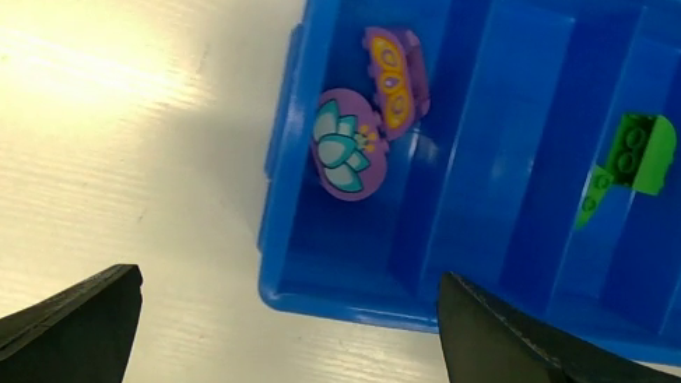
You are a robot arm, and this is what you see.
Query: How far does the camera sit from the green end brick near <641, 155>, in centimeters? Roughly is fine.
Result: roughly 34 cm
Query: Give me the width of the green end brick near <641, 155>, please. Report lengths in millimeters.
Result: roughly 37 mm
